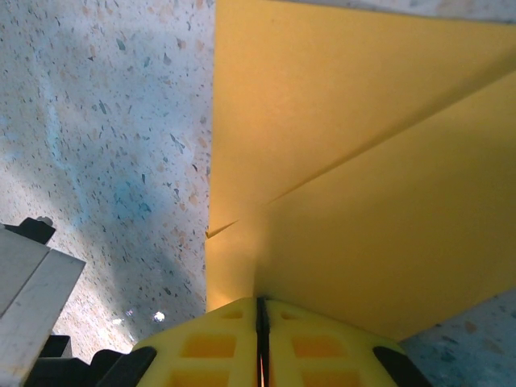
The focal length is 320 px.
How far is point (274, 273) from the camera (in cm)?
8.4
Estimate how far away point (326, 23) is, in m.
0.056
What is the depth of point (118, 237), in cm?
13.9
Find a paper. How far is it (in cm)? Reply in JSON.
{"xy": [398, 239], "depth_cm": 6.0}
